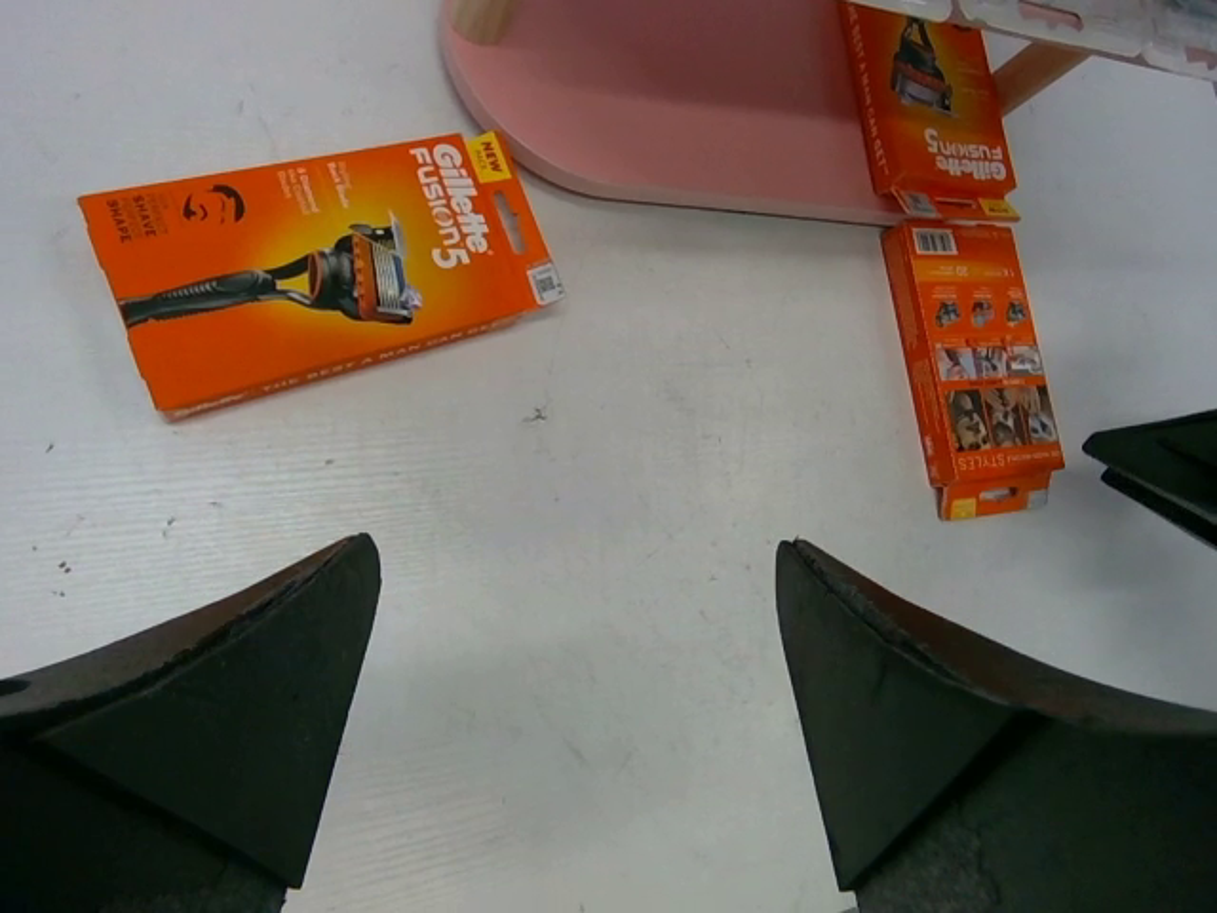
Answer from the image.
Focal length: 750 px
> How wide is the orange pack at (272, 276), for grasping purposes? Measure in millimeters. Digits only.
102
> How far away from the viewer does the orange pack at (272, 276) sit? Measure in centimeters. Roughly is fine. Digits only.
34
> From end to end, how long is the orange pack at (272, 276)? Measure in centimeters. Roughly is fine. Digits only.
20
